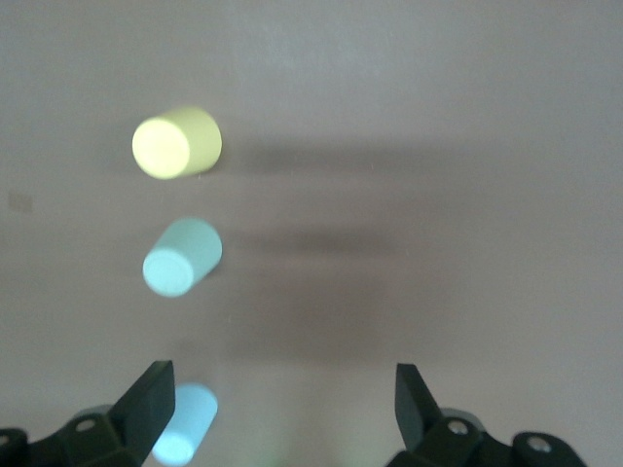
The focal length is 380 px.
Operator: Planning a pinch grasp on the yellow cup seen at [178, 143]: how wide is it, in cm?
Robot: 6
